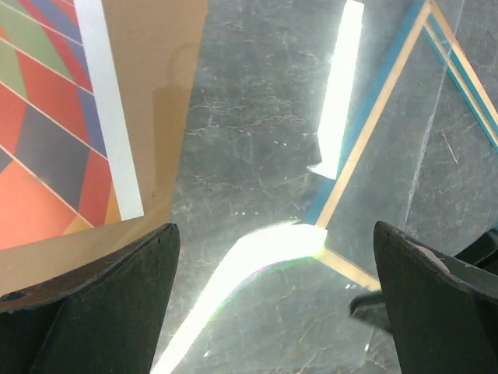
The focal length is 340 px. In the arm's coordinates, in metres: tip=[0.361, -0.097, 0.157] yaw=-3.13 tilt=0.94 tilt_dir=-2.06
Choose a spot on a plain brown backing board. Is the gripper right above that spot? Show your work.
Plain brown backing board: pixel (156, 27)
Where the gripper would land: (175, 197)
Gap right in the picture ≈ -0.014 m
Gap up in the picture ≈ 0.126 m
Picture right, in the arm's axes = (cos(yaw), sin(yaw)) = (cos(-3.13), sin(-3.13)) = (-1.000, -0.012)
Picture up, in the arm's axes = (-sin(yaw), cos(yaw)) = (0.012, -1.000)
Move = gap right * picture right + gap up * picture up = -0.014 * (-1.000, -0.012) + 0.126 * (0.012, -1.000) = (0.016, -0.126) m
Goal = tip + move = (0.361, -0.097) + (0.016, -0.126) = (0.377, -0.223) m
Length of the move = sqrt(0.016^2 + (-0.126)^2) = 0.127 m
Lined up (within 0.02 m)? 0.127 >= 0.02, so no
